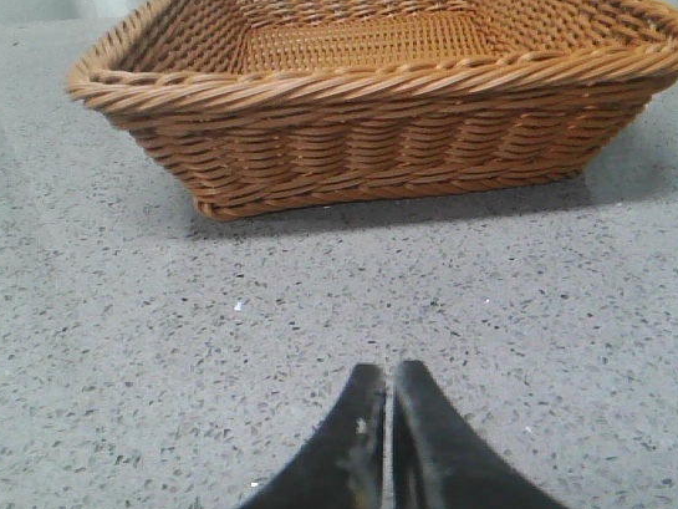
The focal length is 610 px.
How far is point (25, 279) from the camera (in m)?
0.236
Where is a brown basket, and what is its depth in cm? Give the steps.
Position in the image: (396, 126)
Opposite edges: (82, 103), (646, 103)
Apparent span = 646 - 82 = 564 px
True span ~ 19.9 cm
Depth = focal length * true span / apparent span = 610 * 19.9 / 564 = 21.5 cm
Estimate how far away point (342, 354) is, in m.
0.194
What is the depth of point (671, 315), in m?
0.201
